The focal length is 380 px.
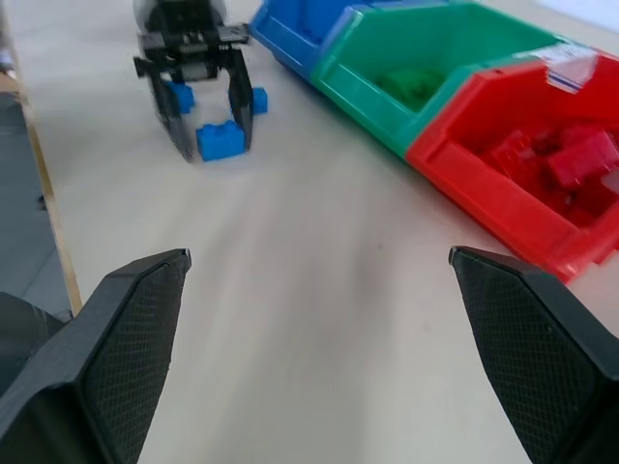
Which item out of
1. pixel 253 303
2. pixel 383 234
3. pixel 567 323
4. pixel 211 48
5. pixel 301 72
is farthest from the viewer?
pixel 301 72

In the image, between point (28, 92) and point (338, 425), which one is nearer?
point (338, 425)

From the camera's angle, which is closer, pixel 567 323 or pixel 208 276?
pixel 567 323

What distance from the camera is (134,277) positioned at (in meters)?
0.073

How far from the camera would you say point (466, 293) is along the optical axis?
0.095 metres

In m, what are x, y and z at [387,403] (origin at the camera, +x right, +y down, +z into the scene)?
(0.036, 0.075, 0.164)

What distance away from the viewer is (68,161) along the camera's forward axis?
0.843 feet

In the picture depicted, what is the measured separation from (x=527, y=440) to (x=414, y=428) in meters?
0.096

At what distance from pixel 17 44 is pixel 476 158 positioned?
0.434m

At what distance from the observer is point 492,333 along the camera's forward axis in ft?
0.270

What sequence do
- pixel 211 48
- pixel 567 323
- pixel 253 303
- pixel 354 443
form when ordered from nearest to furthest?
pixel 567 323 → pixel 354 443 → pixel 253 303 → pixel 211 48

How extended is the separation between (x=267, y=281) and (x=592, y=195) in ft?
0.634

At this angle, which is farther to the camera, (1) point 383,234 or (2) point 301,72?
(2) point 301,72

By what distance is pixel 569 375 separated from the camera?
6.1 cm

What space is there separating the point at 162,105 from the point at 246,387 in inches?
7.83

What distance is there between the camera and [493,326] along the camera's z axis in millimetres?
82

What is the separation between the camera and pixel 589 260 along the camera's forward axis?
0.603 ft

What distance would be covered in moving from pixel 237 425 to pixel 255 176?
16.2 centimetres

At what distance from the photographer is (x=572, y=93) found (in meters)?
0.292

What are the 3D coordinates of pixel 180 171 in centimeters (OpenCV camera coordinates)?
(-8.4, -4.0, 26.1)

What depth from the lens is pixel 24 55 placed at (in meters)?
0.360

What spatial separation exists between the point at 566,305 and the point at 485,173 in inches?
6.98

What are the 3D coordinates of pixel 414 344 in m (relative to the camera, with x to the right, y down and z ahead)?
(0.054, 0.055, 0.184)
